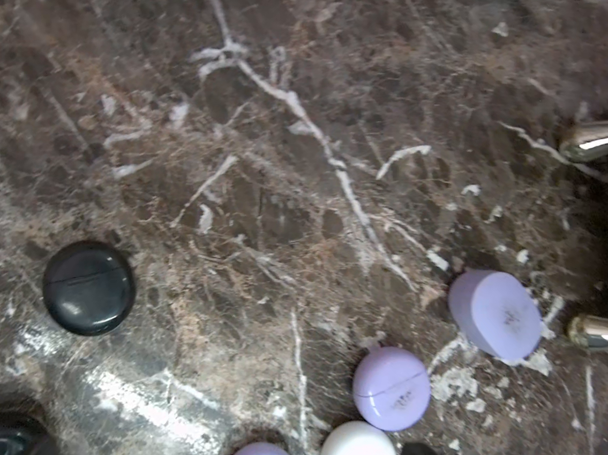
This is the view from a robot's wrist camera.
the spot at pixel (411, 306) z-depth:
26 cm.
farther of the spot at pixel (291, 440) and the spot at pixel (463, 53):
The spot at pixel (463, 53).
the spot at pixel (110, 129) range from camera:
19 cm.
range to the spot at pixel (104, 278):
17 cm.
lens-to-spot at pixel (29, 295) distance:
17 cm.
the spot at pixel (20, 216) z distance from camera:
17 cm.
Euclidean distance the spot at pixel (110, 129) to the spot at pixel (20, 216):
7 cm.
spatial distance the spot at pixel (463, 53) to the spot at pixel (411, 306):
16 cm.
